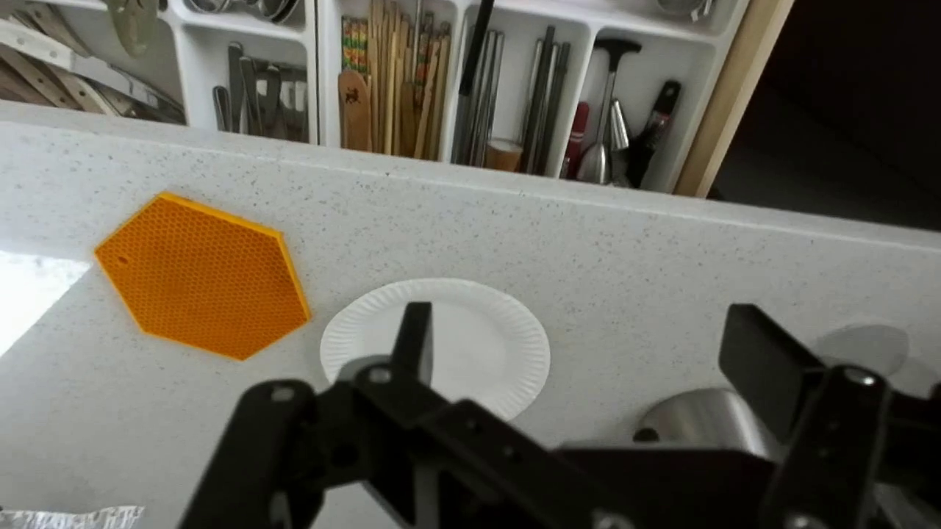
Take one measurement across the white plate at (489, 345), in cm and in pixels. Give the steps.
Real span ≈ 21.9 cm
Edges: (334, 316), (550, 364)
Span in the image = √((550 - 334)² + (364 - 316)²) = 221 px
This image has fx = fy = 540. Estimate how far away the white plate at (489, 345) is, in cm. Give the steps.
Distance = focal length × real span / span in the image = 540 × 21.9 / 221 = 53.5 cm
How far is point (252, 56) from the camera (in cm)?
53.2
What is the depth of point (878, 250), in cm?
47.3
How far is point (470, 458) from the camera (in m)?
0.085
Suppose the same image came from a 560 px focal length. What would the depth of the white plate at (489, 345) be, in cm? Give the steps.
Distance = focal length × real span / span in the image = 560 × 21.9 / 221 = 55.5 cm
